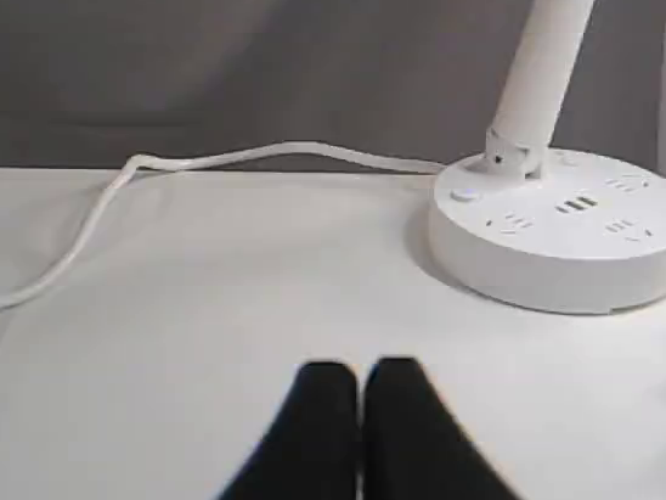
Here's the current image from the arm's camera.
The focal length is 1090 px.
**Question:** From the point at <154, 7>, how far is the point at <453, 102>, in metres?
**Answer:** Roughly 0.405 metres

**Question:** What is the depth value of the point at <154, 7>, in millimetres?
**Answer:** Roughly 1400 millimetres

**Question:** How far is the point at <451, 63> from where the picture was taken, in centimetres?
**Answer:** Roughly 136.4 centimetres

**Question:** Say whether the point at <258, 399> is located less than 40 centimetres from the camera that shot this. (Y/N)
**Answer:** N

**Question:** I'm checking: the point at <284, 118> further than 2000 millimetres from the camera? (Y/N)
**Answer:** N

